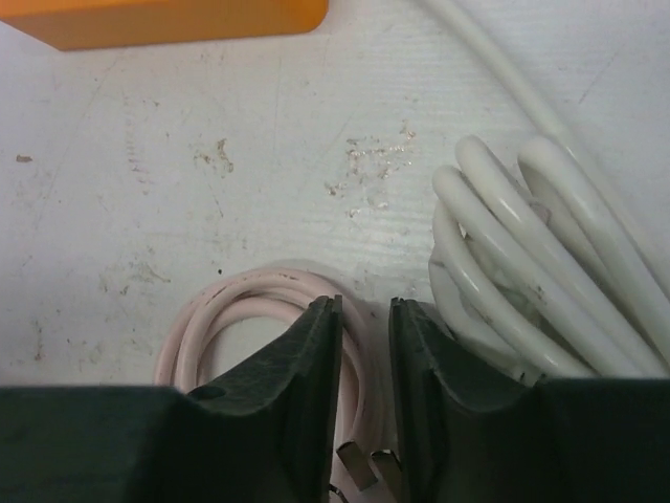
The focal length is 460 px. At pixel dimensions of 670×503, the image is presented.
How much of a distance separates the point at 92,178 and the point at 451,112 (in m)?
0.171

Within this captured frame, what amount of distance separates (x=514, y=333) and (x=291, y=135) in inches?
4.40

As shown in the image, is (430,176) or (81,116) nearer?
(430,176)

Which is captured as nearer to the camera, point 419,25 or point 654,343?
point 654,343

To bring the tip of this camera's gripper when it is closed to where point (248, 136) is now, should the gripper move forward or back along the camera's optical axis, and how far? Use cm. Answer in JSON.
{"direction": "forward", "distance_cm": 3.8}

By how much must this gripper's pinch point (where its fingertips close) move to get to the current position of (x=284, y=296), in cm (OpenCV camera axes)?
(-2.8, -0.2, 2.1)

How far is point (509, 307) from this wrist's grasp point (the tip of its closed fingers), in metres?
0.048

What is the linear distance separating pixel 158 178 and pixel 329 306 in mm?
117

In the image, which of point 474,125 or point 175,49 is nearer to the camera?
point 474,125

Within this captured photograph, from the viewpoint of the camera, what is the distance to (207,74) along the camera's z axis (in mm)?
199

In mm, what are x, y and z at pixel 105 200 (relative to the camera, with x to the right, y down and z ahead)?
(-106, -24, 220)

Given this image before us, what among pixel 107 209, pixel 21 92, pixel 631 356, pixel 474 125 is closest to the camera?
pixel 631 356

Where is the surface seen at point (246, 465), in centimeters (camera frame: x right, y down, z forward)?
(-0.9, 2.3, 5.0)

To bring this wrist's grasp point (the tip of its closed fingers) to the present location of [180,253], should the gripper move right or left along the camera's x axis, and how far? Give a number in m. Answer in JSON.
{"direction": "left", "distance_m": 0.075}

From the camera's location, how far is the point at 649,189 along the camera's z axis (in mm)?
124

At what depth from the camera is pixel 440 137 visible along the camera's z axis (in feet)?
0.501

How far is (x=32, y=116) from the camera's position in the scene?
0.247 meters

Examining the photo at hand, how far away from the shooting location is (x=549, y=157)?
113mm

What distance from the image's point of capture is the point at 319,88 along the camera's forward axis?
0.573 feet

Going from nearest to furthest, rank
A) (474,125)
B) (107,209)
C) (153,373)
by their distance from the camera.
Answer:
(474,125), (153,373), (107,209)

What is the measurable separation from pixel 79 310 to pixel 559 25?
23.1 cm

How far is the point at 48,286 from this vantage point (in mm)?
232

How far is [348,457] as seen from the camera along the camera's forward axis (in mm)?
149

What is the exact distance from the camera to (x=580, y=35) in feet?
0.445

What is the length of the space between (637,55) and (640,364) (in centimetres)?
9.2

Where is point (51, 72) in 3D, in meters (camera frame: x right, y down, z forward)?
(-0.144, -0.092, 0.244)

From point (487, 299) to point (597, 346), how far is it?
0.094 ft
